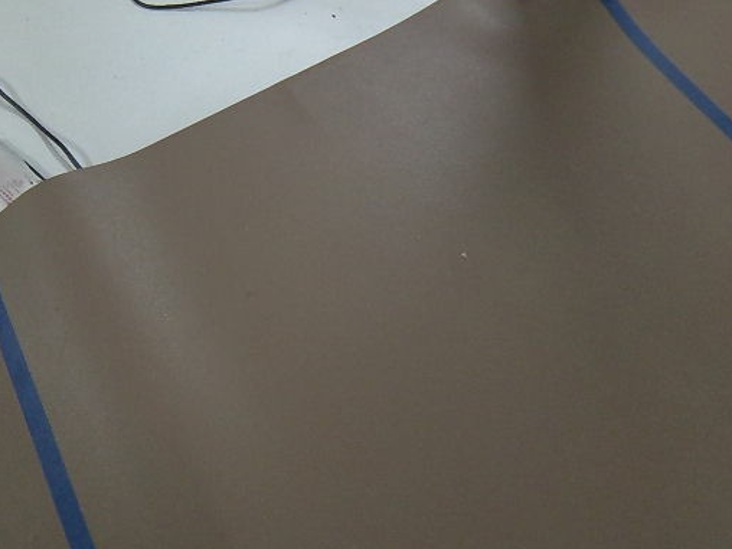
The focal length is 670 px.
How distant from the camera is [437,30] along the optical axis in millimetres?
424

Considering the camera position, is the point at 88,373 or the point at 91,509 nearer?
the point at 91,509

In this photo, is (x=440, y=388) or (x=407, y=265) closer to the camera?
(x=440, y=388)

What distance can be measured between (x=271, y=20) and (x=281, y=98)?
13.9 centimetres

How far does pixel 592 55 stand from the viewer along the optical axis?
0.410 metres

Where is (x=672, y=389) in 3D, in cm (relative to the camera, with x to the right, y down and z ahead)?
(14.6, 5.5, 32.5)

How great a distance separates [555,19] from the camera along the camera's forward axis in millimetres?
423

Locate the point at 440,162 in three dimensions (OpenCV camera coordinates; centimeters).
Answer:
(4.2, -6.4, 38.3)

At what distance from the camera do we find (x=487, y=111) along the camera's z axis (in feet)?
1.300

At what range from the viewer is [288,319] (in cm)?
34.6

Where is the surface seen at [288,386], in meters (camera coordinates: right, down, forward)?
(-0.038, 0.056, 0.331)

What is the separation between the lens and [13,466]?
1.042 feet

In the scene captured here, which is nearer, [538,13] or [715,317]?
[715,317]

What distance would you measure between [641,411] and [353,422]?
0.136m

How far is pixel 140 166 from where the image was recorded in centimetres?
38.8

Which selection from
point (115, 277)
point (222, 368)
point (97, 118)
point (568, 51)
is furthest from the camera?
point (97, 118)

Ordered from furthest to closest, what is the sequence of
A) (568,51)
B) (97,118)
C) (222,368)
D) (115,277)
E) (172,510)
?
(97,118), (568,51), (115,277), (222,368), (172,510)

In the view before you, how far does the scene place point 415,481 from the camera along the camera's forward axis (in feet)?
1.018

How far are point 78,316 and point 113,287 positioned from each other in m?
0.023

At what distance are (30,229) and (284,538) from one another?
0.222m

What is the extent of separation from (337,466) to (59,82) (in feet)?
1.153

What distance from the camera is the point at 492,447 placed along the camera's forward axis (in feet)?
1.036

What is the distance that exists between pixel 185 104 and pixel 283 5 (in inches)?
4.83
